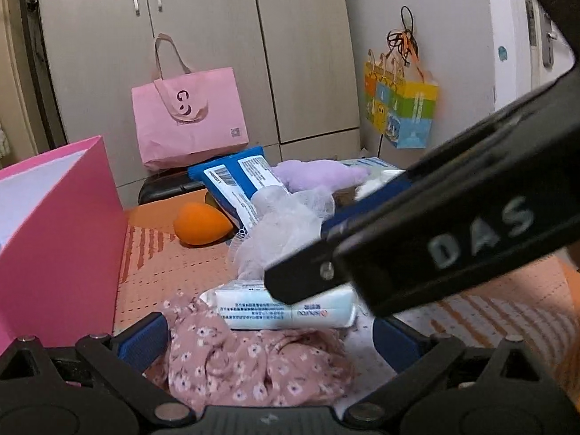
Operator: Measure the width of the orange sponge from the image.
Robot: 43 millimeters
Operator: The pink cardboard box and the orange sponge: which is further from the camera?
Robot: The orange sponge
